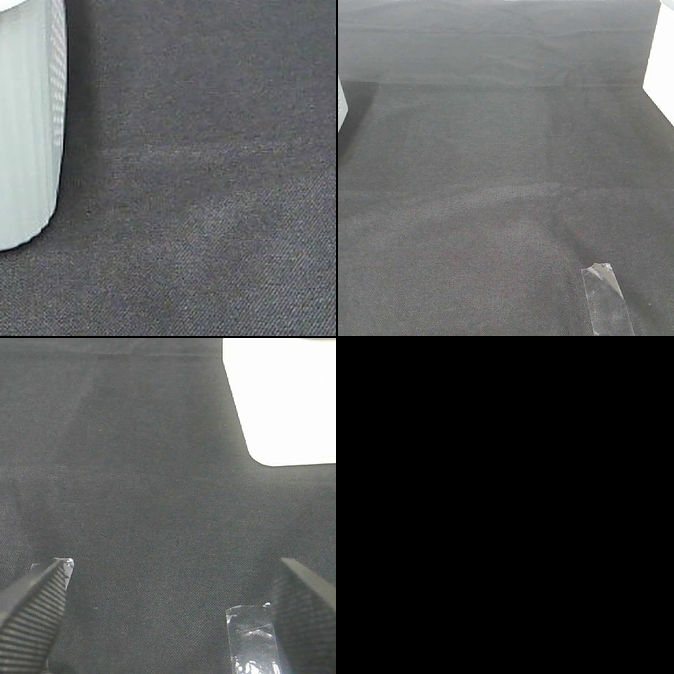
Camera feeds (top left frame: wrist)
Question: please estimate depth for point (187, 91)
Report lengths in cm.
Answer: 52.5 centimetres

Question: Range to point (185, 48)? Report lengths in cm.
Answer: 55.9 centimetres

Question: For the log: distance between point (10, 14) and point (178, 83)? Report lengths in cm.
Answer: 26.1 centimetres

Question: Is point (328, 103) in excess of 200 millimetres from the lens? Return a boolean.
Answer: true

